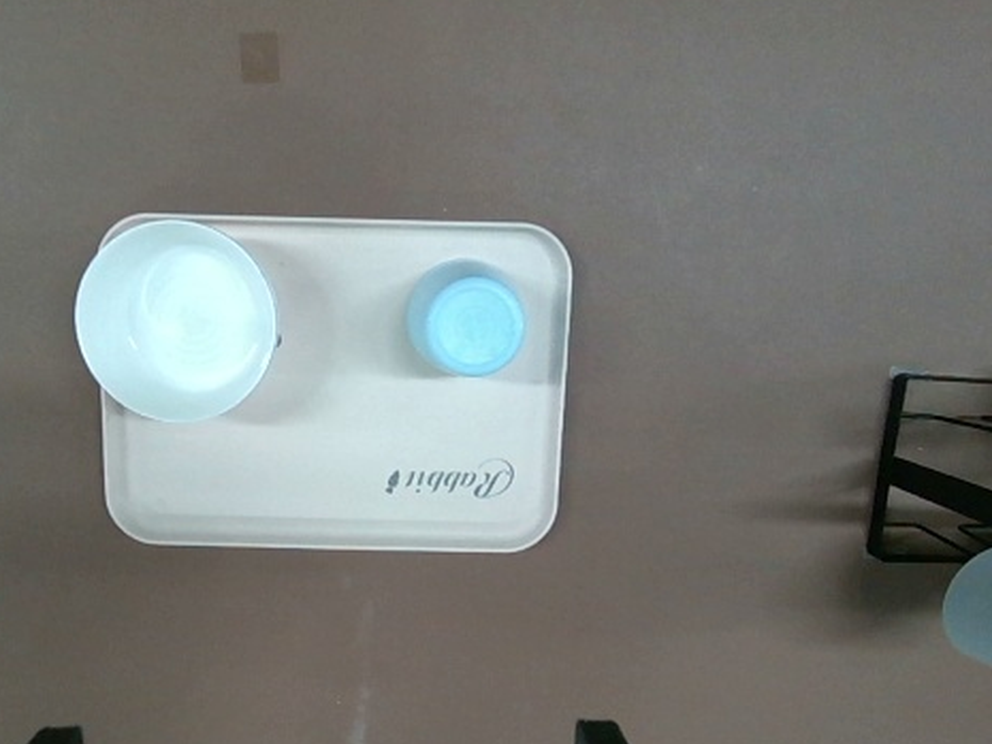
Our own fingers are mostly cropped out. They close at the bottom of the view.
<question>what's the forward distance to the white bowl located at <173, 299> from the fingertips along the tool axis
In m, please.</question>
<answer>0.373 meters forward.</answer>
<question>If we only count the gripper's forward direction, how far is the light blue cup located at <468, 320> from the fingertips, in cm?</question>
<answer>30.4 centimeters or so.</answer>
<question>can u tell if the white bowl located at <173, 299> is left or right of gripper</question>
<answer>Should be left.</answer>
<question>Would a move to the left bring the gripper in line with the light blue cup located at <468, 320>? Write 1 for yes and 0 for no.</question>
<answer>0</answer>
